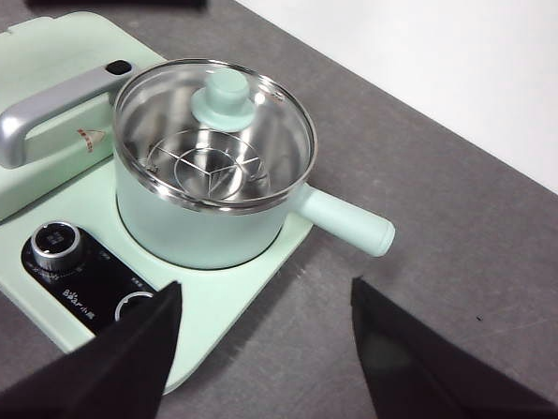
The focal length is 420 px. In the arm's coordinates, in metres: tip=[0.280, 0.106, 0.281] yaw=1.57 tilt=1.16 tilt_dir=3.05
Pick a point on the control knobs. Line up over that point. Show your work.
Control knobs: pixel (55, 243)
Spot straight below the gripper: below the image
Error right in the image ≈ -0.121 m
Error up in the image ≈ 0.123 m
Image right, in the arm's axes = (cos(yaw), sin(yaw)) = (cos(1.57), sin(1.57)) = (0.001, 1.000)
Image up, in the arm's axes = (-sin(yaw), cos(yaw)) = (-1.000, 0.001)
Move = error right × image right + error up × image up = -0.121 × (0.001, 1.000) + 0.123 × (-1.000, 0.001) = (-0.123, -0.121) m
Goal = tip + move = (0.280, 0.106) + (-0.123, -0.121) = (0.157, -0.015) m
Distance to move = √((-0.123)² + (-0.121)²) = 0.173 m
Lined up before moving (within 0.02 m)? 0.173 ≥ 0.02, so no
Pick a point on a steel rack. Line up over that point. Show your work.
Steel rack: pixel (207, 170)
Spot straight below the gripper: below the image
Error right in the image ≈ -0.022 m
Error up in the image ≈ 0.214 m
Image right, in the arm's axes = (cos(yaw), sin(yaw)) = (cos(1.57), sin(1.57)) = (0.001, 1.000)
Image up, in the arm's axes = (-sin(yaw), cos(yaw)) = (-1.000, 0.001)
Move = error right × image right + error up × image up = -0.022 × (0.001, 1.000) + 0.214 × (-1.000, 0.001) = (-0.214, -0.022) m
Goal = tip + move = (0.280, 0.106) + (-0.214, -0.022) = (0.066, 0.084) m
Distance to move = √((-0.214)² + (-0.022)²) = 0.215 m
Lined up before moving (within 0.02 m)? 0.215 ≥ 0.02, so no
